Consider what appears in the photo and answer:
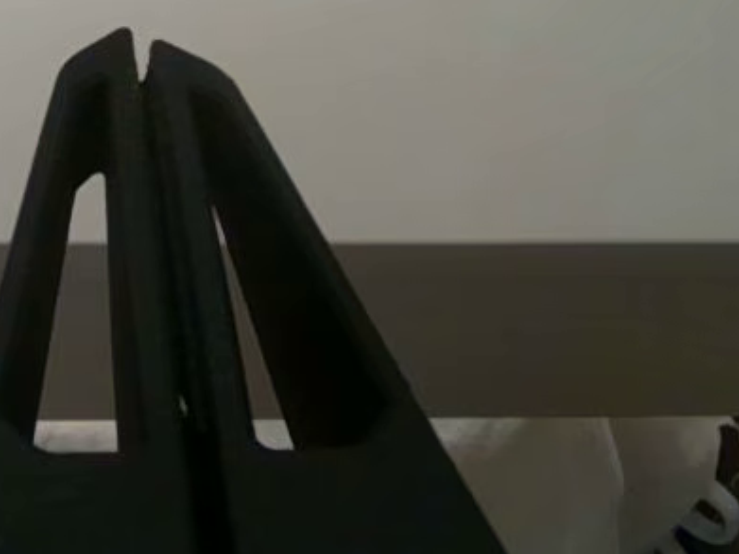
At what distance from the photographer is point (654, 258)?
0.38 m

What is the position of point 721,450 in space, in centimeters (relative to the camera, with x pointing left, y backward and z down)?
(-18.5, -77.2, 9.3)

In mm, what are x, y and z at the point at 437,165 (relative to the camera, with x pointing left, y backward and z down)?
(-18, -373, -33)

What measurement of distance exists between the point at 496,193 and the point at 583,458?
1.158 feet

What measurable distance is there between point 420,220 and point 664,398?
123mm

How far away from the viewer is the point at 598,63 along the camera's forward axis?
1.374 feet

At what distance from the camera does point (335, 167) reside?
36.5 centimetres

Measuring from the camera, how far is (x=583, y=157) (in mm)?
387

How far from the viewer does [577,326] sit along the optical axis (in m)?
0.40

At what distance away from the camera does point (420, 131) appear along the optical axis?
38.2cm

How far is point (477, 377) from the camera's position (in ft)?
1.34

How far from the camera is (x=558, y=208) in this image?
1.217 ft

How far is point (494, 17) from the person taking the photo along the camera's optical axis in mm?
425

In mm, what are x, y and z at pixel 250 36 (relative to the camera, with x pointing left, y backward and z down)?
(38, -397, -77)
